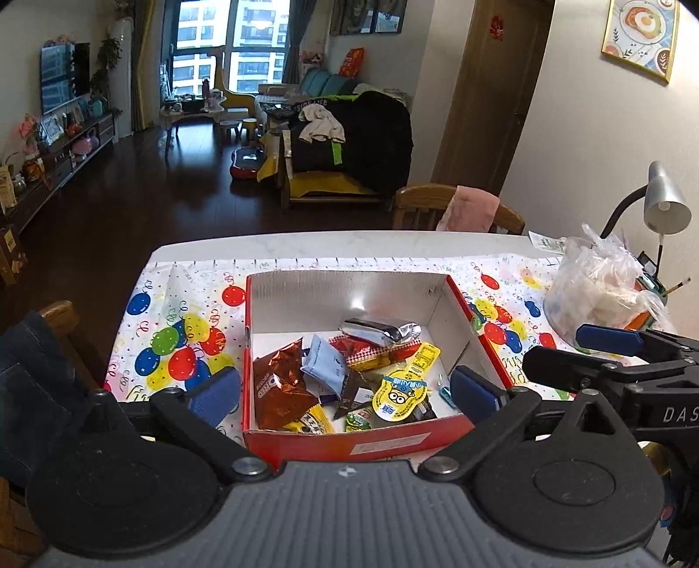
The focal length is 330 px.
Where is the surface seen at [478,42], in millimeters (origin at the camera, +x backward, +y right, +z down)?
(-1667, 928, -1754)

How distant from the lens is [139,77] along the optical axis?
3040mm

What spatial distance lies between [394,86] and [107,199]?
2.457m

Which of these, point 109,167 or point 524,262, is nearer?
point 524,262

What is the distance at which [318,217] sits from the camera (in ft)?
7.082

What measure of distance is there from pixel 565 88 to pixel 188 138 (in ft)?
12.635

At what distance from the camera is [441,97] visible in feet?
6.276

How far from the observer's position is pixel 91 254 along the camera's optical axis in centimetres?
159.6

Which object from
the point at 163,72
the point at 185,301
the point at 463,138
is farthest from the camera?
the point at 163,72

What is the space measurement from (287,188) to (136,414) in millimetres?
2100

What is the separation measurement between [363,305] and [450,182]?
2330 millimetres

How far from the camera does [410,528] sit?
0.043 meters

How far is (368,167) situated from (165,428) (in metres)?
2.076

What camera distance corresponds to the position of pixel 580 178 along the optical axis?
0.916 m

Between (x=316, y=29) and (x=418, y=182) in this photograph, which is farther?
(x=316, y=29)

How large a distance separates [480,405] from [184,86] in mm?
5220

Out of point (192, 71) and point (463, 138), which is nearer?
point (463, 138)

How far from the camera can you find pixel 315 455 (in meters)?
0.291

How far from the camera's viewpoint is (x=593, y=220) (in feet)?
2.915

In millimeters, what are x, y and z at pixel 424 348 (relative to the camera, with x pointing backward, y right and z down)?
(-405, 100, 72)

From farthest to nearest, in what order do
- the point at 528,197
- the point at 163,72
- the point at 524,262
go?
the point at 163,72, the point at 528,197, the point at 524,262

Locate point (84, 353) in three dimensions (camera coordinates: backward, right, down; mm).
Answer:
(-477, -511, 121)

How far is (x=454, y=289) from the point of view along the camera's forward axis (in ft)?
1.434
